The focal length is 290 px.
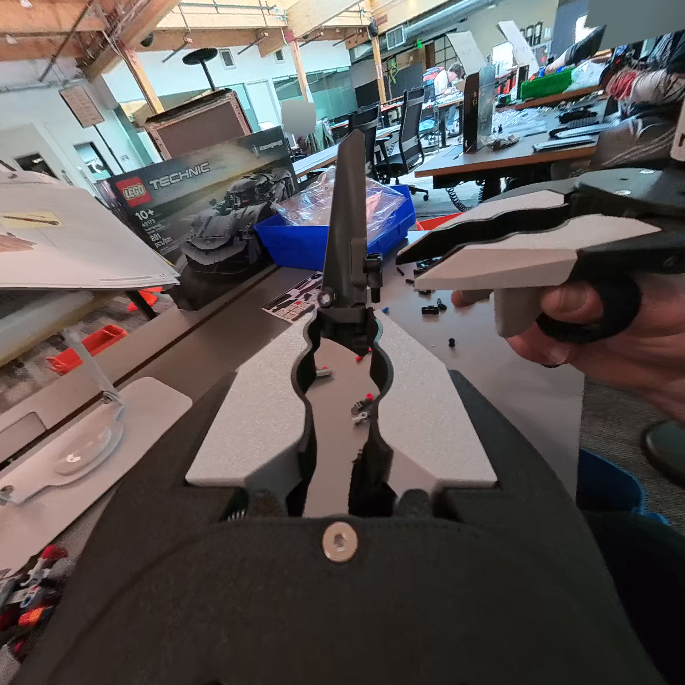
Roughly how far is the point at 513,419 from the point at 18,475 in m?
0.565

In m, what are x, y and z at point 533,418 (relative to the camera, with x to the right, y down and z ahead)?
(0.167, 0.067, 0.251)

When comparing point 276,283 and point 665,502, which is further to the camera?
point 665,502

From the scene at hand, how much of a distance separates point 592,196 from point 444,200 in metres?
3.419

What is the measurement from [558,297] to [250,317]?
48.4 centimetres

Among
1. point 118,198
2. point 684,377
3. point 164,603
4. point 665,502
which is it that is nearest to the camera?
point 164,603

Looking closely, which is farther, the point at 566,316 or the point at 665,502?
the point at 665,502

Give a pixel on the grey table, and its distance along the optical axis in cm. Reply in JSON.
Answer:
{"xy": [501, 389], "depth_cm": 28.2}

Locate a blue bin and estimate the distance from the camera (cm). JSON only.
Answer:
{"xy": [296, 240], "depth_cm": 58.6}

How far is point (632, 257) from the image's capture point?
0.115m

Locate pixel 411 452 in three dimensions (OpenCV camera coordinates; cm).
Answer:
(1.6, 2.6, 6.8)

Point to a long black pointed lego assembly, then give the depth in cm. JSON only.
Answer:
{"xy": [348, 222], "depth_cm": 13.7}

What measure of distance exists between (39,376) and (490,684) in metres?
3.406

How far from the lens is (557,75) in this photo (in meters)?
1.862

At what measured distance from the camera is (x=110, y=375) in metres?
0.496

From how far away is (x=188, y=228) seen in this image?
565mm

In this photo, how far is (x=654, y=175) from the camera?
15.6 cm

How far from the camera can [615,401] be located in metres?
1.008

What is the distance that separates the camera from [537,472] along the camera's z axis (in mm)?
64

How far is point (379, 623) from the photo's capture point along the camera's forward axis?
0.134 feet
